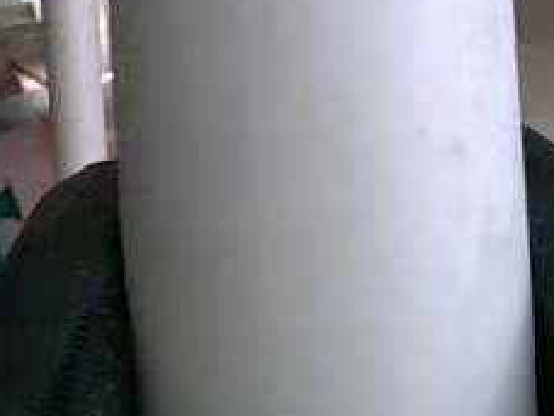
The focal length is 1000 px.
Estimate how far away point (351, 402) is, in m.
0.062
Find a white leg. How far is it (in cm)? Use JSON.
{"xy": [324, 215], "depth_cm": 6.2}
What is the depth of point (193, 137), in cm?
6.4
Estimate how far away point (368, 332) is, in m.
0.062
